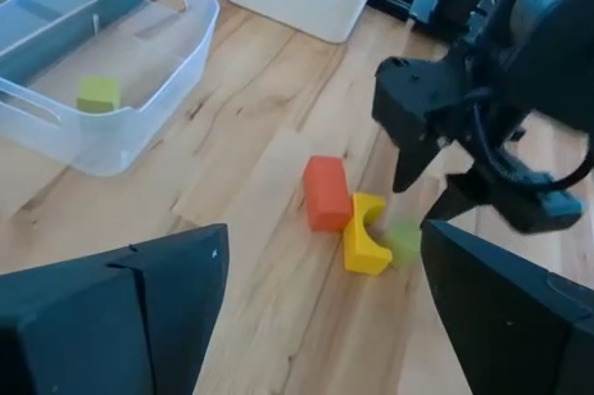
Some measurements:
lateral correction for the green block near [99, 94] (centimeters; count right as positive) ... -17.0
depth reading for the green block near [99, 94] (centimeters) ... 35.1
